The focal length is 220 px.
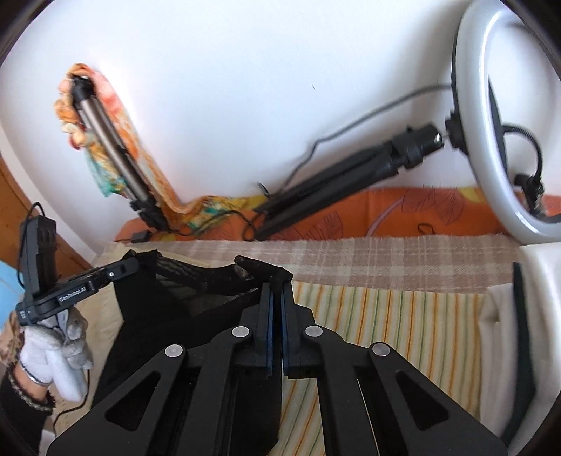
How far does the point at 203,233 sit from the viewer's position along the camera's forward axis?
28.3 centimetres

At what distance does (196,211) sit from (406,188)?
0.947 ft

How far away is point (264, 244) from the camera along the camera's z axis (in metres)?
0.226

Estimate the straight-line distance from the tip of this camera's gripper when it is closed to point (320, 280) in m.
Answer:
0.058

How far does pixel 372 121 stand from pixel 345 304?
0.531 feet

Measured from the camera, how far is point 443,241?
0.148 metres

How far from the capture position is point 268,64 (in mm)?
150

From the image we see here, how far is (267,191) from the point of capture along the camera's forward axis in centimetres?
28.0

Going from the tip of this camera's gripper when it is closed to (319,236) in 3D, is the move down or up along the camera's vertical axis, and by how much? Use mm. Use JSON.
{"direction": "up", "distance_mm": 32}

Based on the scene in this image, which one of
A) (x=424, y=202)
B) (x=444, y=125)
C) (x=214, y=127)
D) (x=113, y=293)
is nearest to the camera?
(x=444, y=125)

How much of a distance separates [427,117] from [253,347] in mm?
212

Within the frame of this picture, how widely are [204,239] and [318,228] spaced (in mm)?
150

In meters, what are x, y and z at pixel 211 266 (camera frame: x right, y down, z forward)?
(-0.073, 0.038, 0.232)

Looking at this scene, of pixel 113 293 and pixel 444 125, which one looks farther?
pixel 113 293

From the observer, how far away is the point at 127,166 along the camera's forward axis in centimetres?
24.3

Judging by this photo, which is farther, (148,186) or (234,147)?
(148,186)

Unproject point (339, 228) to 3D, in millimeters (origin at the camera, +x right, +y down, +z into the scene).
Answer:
(62, -4, 208)

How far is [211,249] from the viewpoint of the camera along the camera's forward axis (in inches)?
9.93

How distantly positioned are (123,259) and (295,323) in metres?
0.224

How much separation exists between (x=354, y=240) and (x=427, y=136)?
0.114 m

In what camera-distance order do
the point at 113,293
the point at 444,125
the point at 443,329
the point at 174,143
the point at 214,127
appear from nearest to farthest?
the point at 443,329
the point at 444,125
the point at 214,127
the point at 174,143
the point at 113,293

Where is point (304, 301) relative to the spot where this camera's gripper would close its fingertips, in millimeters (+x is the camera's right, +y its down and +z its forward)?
(22, 19, 38)

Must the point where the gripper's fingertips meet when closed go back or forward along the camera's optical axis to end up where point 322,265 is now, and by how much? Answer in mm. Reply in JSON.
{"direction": "forward", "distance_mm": 56}

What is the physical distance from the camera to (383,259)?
16.4cm

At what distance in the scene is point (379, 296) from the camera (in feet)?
0.473

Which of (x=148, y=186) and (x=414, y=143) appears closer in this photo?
(x=414, y=143)

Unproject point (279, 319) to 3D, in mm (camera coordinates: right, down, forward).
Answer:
(1, 41, 95)
